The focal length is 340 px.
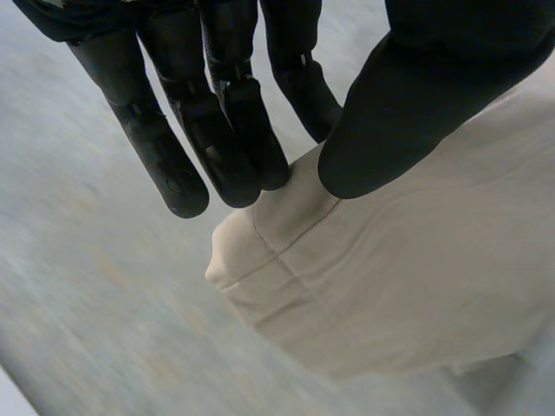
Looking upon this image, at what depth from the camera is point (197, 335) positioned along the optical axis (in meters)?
0.543

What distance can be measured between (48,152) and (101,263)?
24.3 centimetres

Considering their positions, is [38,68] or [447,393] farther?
[38,68]

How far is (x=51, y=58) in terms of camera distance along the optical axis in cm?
68.1

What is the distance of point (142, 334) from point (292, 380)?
24.9 centimetres

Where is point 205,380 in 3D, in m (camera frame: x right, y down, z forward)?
(-0.112, 0.263, 0.525)

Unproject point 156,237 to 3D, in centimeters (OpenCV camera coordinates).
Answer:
(-20.9, 4.5, 58.5)

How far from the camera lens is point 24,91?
663 millimetres

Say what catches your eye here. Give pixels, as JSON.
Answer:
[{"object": "trousers", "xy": [381, 277]}]

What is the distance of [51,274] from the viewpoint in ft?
1.881

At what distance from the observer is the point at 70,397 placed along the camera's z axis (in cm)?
52.4

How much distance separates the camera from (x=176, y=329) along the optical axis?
0.546 m

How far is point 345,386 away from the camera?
1.689 ft

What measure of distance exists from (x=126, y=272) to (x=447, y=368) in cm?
53.5

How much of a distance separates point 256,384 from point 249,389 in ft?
0.043

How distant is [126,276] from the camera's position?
1.869 feet
